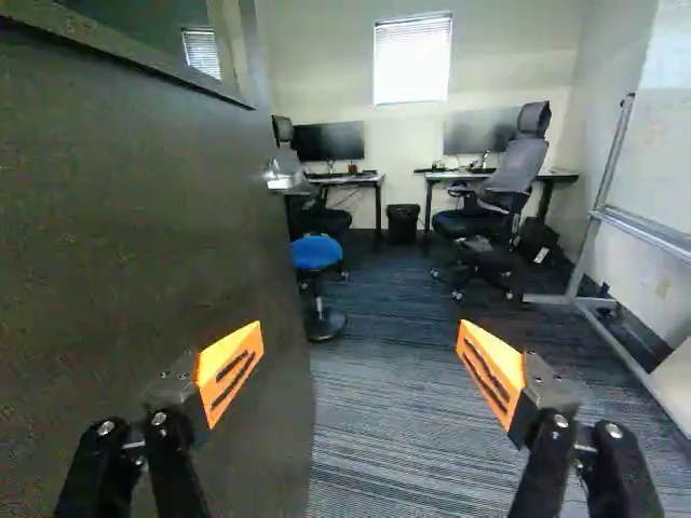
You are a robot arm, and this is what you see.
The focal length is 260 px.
1. Which of the surface at (348, 243) or the surface at (121, 396) is the shorter distance from the camera? Tell me briefly.
The nearer one is the surface at (121, 396).
2. camera to the surface at (83, 424) distance pls
Tell me briefly.
The depth is 0.20 m.
3. Depth reading at the surface at (550, 51)? Tell me briefly.
About 2.19 m from the camera.
4. Work out whether the surface at (198, 494) or the surface at (574, 77) is the more distant one. Tell me briefly.
I'd go with the surface at (574, 77).
5. what is distance of the surface at (387, 142) to the camera
Tell me briefly.
About 2.79 m from the camera.
6. Distance of the surface at (387, 142) relative to the surface at (198, 494)? Tell me briefly.
Just about 3.10 m.
